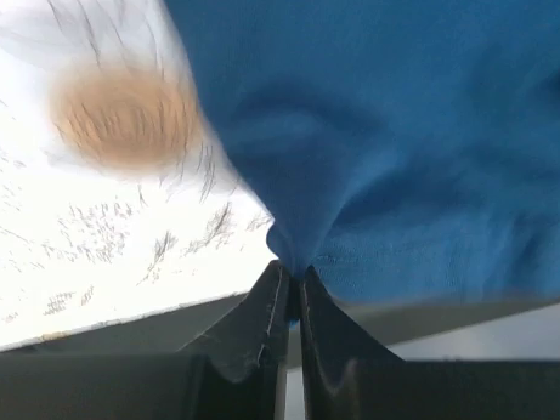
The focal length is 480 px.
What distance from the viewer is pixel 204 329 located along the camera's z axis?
261 millimetres

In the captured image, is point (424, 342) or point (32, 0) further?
point (424, 342)

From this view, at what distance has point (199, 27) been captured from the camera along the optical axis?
0.414 ft

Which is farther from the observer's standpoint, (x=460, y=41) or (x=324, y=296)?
(x=460, y=41)

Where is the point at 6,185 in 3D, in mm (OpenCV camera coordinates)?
(-89, -8, 156)

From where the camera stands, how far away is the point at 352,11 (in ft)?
0.43

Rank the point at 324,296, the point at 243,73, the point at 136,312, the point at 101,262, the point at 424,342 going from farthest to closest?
the point at 424,342, the point at 136,312, the point at 101,262, the point at 243,73, the point at 324,296

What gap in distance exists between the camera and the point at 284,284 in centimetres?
11.8

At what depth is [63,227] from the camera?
0.582ft

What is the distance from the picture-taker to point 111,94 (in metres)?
0.14

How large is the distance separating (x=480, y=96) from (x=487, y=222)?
6.9 cm

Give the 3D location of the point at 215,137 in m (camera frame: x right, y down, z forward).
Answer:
(-0.021, -0.023, 0.156)

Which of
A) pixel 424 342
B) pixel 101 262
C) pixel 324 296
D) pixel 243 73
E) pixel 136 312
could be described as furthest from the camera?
pixel 424 342

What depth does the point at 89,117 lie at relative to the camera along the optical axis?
0.464 ft

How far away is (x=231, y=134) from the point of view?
0.15 meters

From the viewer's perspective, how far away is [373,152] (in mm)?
173

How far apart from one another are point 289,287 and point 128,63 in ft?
0.24

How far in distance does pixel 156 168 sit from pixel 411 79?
8.9cm

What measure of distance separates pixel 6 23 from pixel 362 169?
0.12 m

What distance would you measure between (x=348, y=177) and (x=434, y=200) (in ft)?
0.14

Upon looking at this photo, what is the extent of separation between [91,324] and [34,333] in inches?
1.06

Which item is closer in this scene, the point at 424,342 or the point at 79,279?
the point at 79,279

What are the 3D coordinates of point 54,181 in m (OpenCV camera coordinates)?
(-0.074, -0.009, 0.158)
